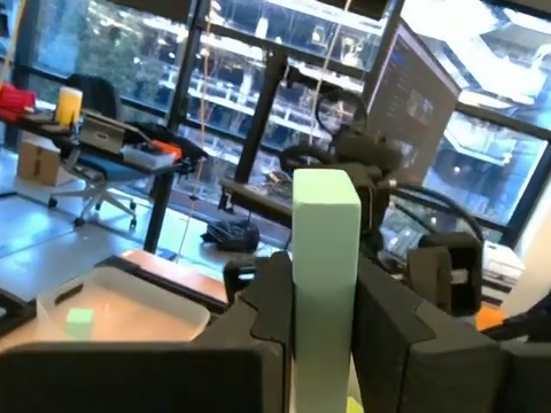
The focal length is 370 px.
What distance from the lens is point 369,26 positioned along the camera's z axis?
10.086 ft

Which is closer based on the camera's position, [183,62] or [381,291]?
[381,291]

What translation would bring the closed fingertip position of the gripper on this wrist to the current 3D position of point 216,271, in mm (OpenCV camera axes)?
(-430, 441, 2528)

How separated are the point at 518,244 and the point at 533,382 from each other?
12.167ft

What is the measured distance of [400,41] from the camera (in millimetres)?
791

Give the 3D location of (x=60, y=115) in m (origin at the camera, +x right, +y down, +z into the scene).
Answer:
(-1.218, -0.516, 2.115)

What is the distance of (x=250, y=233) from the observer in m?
3.032

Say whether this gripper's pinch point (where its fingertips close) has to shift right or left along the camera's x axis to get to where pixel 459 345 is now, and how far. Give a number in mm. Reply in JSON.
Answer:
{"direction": "right", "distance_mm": 17}

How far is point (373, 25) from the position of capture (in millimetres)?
3065

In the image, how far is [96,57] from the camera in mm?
3508

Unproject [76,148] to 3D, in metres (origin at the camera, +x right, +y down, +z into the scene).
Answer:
(-1.053, -0.306, 1.978)

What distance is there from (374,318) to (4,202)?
3448 mm

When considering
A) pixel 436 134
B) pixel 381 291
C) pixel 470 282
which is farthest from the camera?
pixel 436 134

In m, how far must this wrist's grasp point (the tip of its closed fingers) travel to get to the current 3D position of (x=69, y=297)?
0.543

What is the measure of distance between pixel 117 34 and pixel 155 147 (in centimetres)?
203.0

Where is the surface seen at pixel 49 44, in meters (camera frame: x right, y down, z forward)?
(-2.146, -1.545, 3.556)

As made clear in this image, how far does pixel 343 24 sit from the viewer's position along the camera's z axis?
3109 millimetres

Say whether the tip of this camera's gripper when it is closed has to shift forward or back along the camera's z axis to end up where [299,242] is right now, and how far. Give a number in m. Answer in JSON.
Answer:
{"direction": "back", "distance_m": 0.024}

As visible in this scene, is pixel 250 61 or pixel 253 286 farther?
pixel 250 61

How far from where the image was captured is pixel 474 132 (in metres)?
3.105

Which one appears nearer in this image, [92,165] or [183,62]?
[92,165]

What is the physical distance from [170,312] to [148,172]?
1.417 m

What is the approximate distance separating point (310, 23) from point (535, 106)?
1976 millimetres

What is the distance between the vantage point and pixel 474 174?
316.4cm

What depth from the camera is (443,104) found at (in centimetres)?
114.5

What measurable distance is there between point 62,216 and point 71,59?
1.624m

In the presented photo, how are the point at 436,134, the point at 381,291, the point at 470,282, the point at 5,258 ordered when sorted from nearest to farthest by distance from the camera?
the point at 381,291 → the point at 470,282 → the point at 436,134 → the point at 5,258
